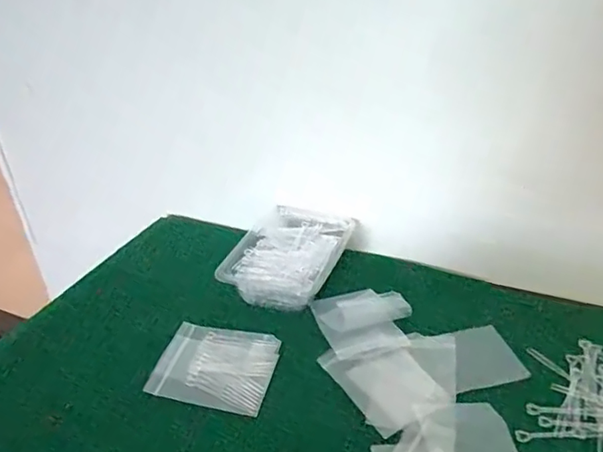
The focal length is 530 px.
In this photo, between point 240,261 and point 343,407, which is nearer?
point 343,407

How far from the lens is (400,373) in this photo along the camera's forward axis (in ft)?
1.767

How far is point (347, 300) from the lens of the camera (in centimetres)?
63.4

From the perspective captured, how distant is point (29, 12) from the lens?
2.881ft

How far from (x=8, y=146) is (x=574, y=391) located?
0.973 meters

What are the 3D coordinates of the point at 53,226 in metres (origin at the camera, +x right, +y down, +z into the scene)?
(-0.510, 0.001, 1.096)

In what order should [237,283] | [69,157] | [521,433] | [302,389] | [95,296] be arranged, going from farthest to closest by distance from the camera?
[69,157], [95,296], [237,283], [302,389], [521,433]

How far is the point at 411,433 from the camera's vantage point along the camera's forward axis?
474 millimetres

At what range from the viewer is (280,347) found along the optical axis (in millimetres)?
585

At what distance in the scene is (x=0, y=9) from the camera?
0.853 meters

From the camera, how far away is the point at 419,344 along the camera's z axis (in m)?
0.566

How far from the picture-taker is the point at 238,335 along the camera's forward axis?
1.994ft

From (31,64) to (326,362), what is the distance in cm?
75.9

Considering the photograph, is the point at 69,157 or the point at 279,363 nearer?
the point at 279,363

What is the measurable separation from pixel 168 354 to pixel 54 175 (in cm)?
65.0

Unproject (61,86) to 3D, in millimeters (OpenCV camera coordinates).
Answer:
(-442, -256, 982)

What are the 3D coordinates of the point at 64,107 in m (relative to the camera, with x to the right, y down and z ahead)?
(-0.449, -0.225, 1.010)

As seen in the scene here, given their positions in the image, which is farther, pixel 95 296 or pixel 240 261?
pixel 95 296

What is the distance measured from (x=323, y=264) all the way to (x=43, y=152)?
0.685 meters

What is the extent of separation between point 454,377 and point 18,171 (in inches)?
34.42

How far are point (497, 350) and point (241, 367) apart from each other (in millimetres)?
268

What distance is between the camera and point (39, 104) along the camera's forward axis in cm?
97.4

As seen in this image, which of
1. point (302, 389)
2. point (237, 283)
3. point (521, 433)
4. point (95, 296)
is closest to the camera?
point (521, 433)
